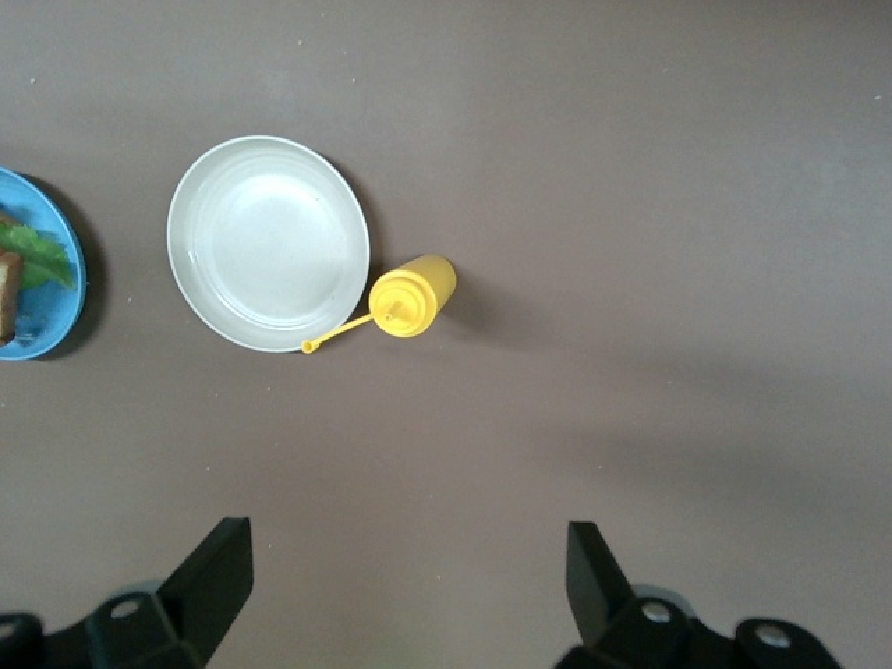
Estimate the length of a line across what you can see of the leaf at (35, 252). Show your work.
Physical size ≈ 5.5 cm
Edges: (35, 230), (37, 285)
Size in pixels = √((37 − 35)² + (285 − 230)²) = 55 px
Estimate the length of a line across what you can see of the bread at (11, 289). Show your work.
Physical size ≈ 8.8 cm
Edges: (11, 252), (11, 339)
Size in pixels = 339 − 252 = 87 px
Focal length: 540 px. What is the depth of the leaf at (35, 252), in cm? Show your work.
Depth = focal length × physical size / size in pixels = 540 × 5.5 / 55 = 54.0 cm
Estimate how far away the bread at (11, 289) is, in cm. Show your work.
Depth = focal length × physical size / size in pixels = 540 × 8.8 / 87 = 54.6 cm
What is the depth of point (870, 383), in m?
0.478
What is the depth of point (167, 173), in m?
0.522
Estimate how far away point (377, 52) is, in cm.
47.1
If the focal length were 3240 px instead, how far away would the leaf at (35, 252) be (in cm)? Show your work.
Depth = focal length × physical size / size in pixels = 3240 × 5.5 / 55 = 324.0 cm
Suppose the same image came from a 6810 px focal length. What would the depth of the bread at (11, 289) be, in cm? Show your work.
Depth = focal length × physical size / size in pixels = 6810 × 8.8 / 87 = 688.8 cm
